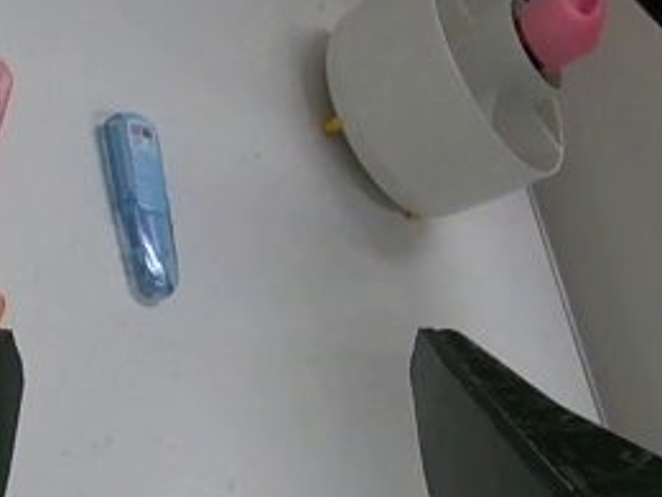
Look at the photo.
- is the surface at [118, 460] closer than 49 cm to the camera
- yes
- is the surface at [192, 398] closer than 50 cm to the camera
- yes
- is the surface at [604, 350] closer than 170 cm to the camera
- yes
- is the surface at [640, 245] closer than 50 cm to the camera
- no
- is the surface at [477, 327] closer than 31 cm to the camera
- no
- is the surface at [169, 118] closer than 120 cm to the camera
- yes
- Range to the surface at [222, 444]?
- 42.3 cm
- Estimate the true distance between the surface at [222, 444] and the surface at [118, 460].
- 6.1 cm
